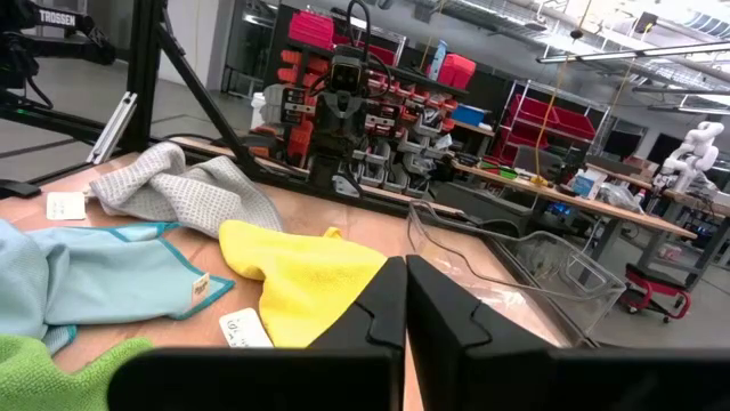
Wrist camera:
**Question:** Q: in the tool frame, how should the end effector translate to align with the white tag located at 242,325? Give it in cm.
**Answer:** left by 12.1 / down by 15.6

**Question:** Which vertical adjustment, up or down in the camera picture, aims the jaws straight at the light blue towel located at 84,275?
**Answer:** down

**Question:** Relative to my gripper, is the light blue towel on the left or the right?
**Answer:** left

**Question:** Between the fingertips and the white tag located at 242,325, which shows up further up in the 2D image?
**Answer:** the fingertips

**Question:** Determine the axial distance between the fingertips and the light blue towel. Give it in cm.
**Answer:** 18.8

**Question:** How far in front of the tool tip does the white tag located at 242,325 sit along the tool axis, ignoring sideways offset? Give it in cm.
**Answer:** 17.2

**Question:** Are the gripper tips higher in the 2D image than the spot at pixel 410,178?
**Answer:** no

